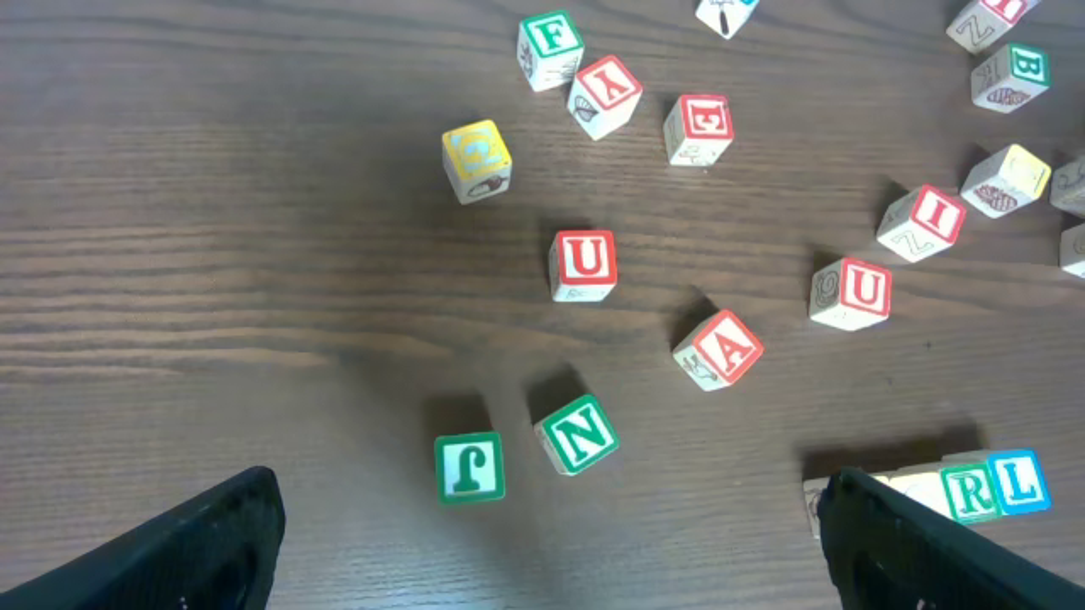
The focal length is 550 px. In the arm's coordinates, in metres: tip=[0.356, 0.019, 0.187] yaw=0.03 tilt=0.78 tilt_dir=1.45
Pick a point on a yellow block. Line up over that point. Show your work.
Yellow block: at (477, 151)
Going straight down, the gripper lands at: (489, 490)
Gap right in the picture ≈ -0.014 m
Gap up in the picture ≈ 0.172 m
Picture right, in the arm's axes = (cos(yaw), sin(yaw)) = (cos(0.03), sin(0.03)) = (1.000, 0.030)
Picture up, in the arm's axes = (-sin(yaw), cos(yaw)) = (-0.030, 1.000)
Move = gap right · picture right + gap up · picture up = -0.014 · (1.000, 0.030) + 0.172 · (-0.030, 1.000) = (-0.019, 0.172) m
Target = tip + move = (0.356, 0.019) + (-0.019, 0.172) = (0.337, 0.191) m
Distance to move = √((-0.019)² + 0.172²) = 0.173 m
Already lined up (within 0.02 m)? 0.173 ≥ 0.02, so no
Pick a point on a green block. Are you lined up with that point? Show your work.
Green block: at (468, 451)
Going straight down, the gripper lands at: (489, 490)
Gap right in the picture ≈ -0.010 m
Gap up in the picture ≈ 0.017 m
Picture right, in the arm's axes = (cos(yaw), sin(yaw)) = (cos(0.03), sin(0.03)) = (1.000, 0.030)
Picture up, in the arm's axes = (-sin(yaw), cos(yaw)) = (-0.030, 1.000)
Move = gap right · picture right + gap up · picture up = -0.010 · (1.000, 0.030) + 0.017 · (-0.030, 1.000) = (-0.011, 0.017) m
Target = tip + move = (0.356, 0.019) + (-0.011, 0.017) = (0.345, 0.036) m
Distance to move = √((-0.011)² + 0.017²) = 0.02025 m
Lined up (within 0.02 m)? 0.02025 ≥ 0.02, so no
